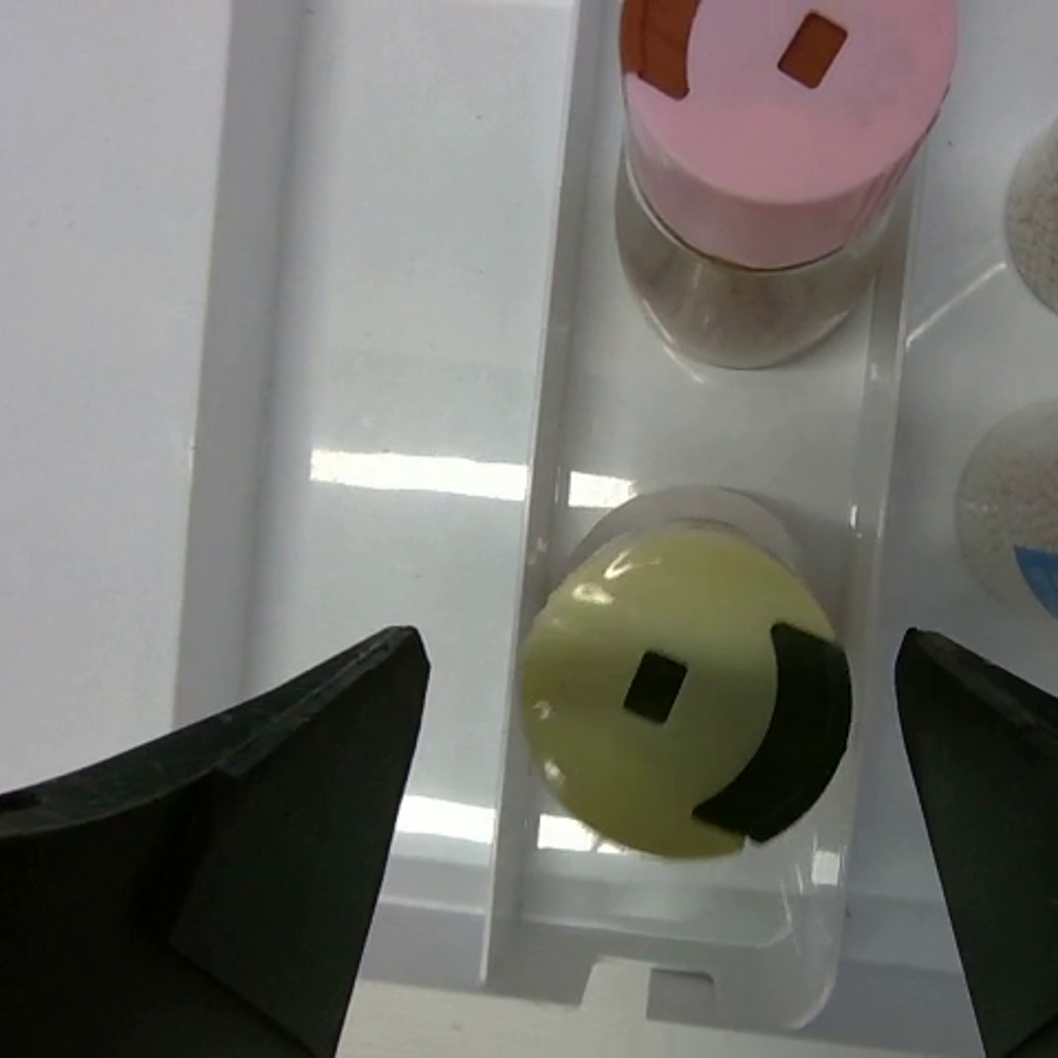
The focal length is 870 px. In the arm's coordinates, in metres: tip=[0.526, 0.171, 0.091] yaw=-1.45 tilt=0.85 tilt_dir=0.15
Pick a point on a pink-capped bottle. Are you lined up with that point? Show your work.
Pink-capped bottle: at (779, 115)
Where the gripper would land if lowered vertically: (655, 647)
Gap right in the image ≈ 0.018 m
Gap up in the image ≈ 0.076 m
Image right, in the arm's axes = (cos(yaw), sin(yaw)) = (cos(-1.45), sin(-1.45)) = (0.121, -0.993)
Image up, in the arm's axes = (-sin(yaw), cos(yaw)) = (0.993, 0.121)
Move = gap right × image right + gap up × image up = 0.018 × (0.121, -0.993) + 0.076 × (0.993, 0.121) = (0.078, -0.009) m
New position = tip + move = (0.526, 0.171) + (0.078, -0.009) = (0.604, 0.162) m
Length of the move = √(0.078² + (-0.009)²) = 0.079 m
Lined up (within 0.02 m)? 0.079 ≥ 0.02, so no
